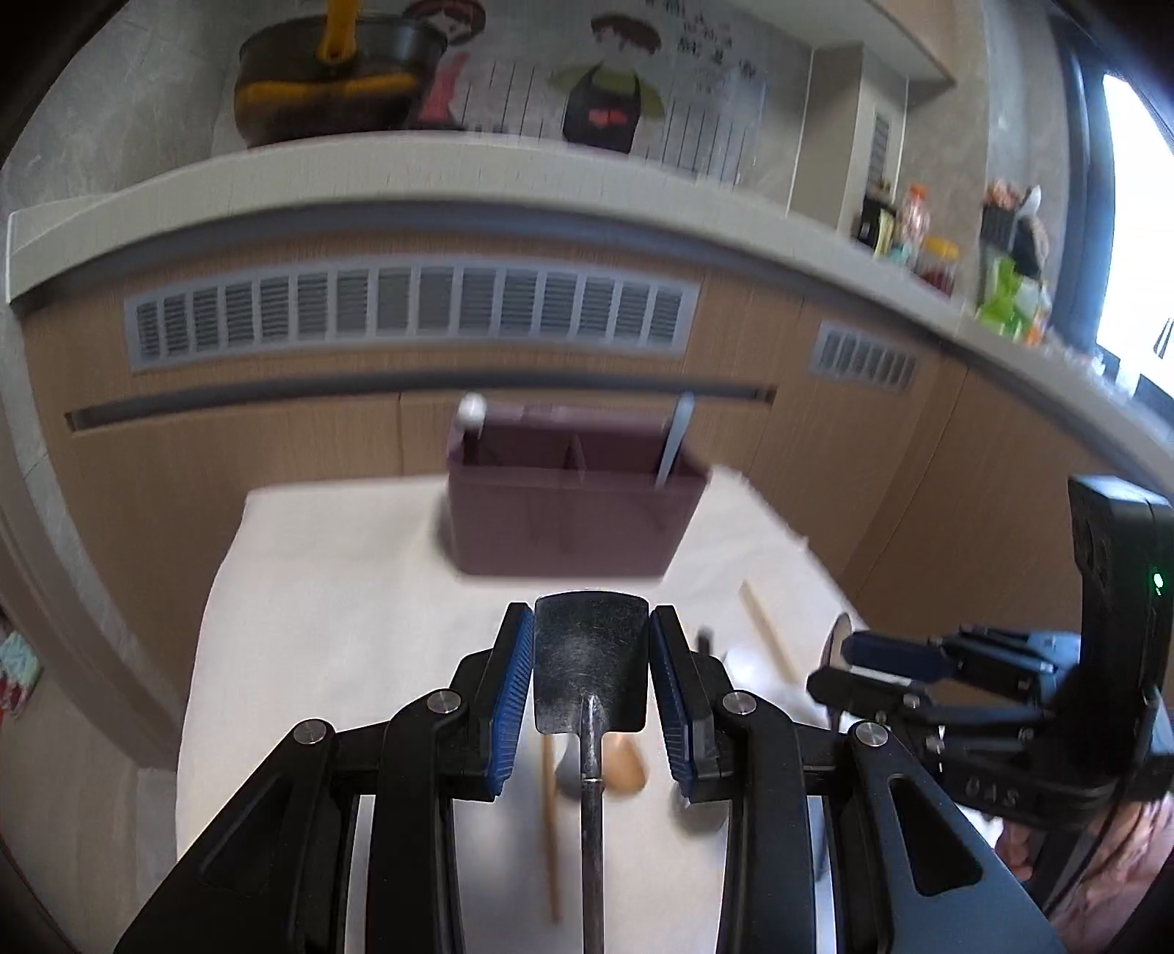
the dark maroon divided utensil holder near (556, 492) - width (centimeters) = 17.5
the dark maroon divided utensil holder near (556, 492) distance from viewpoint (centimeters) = 29.4
